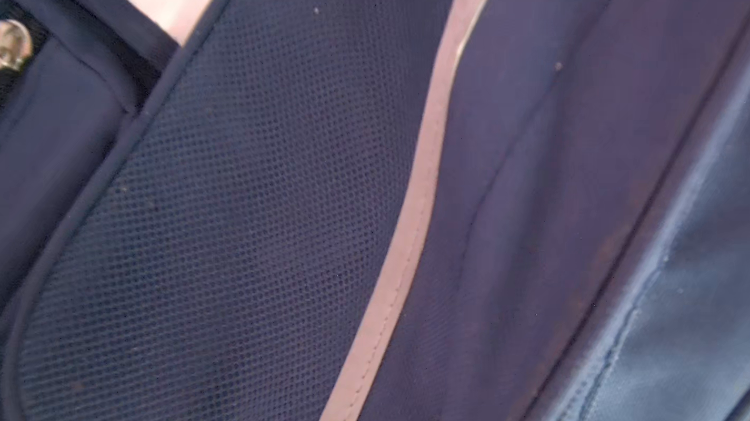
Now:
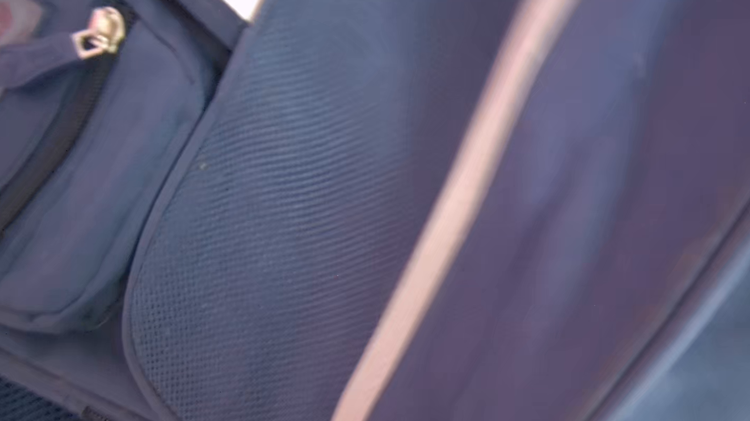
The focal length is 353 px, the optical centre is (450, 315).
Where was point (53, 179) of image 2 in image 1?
out of view
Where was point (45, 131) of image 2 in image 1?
out of view
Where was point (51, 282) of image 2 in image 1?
out of view
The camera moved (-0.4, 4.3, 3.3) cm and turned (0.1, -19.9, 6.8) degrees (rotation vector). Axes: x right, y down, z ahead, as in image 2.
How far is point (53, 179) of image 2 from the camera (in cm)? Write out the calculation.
Same point in image 1: out of view, so can't triangulate
Depth ≈ 13.1 cm
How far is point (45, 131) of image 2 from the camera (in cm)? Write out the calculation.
Same point in image 1: out of view, so can't triangulate
Depth ≈ 12.9 cm
